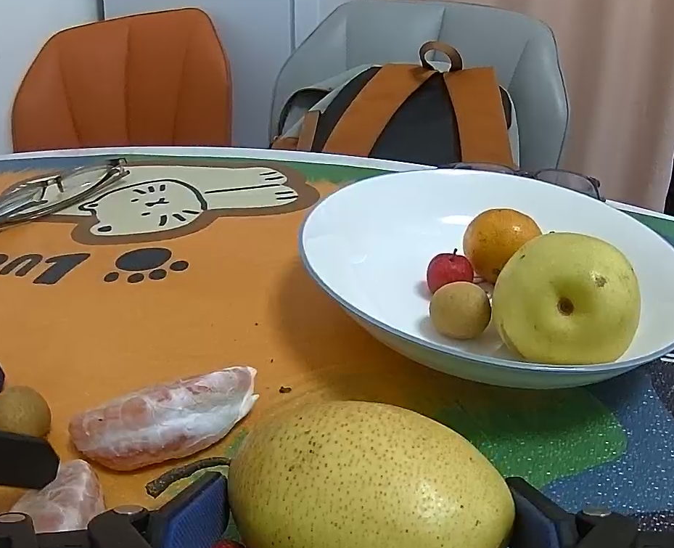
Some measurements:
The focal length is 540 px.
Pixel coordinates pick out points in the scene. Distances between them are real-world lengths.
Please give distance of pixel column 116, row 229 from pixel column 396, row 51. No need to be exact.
Just about 61 cm.

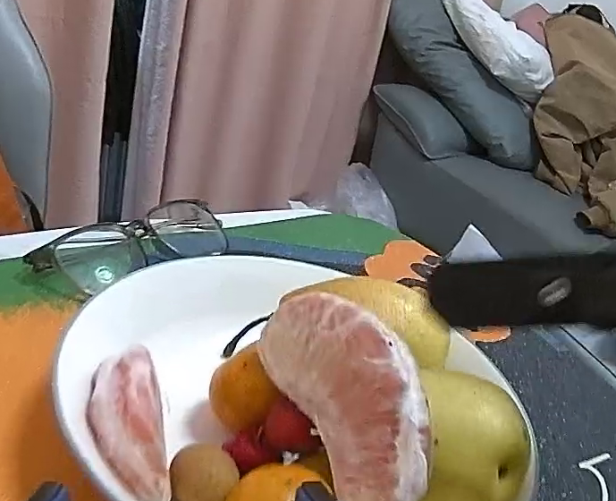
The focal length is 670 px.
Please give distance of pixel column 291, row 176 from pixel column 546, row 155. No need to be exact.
Just about 79 cm.

